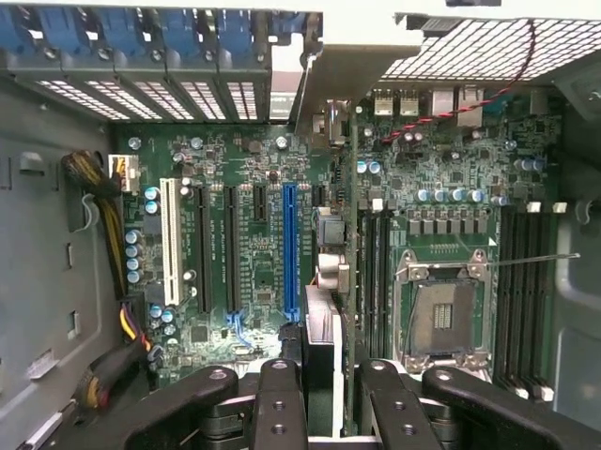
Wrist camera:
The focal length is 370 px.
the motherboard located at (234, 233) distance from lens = 25.6 centimetres
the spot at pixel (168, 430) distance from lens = 8.5 centimetres
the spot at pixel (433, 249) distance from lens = 27.5 centimetres
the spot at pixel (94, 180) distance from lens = 18.7 centimetres
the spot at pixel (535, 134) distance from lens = 27.4 centimetres
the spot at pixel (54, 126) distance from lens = 18.7 centimetres
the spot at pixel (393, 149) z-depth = 26.6 centimetres
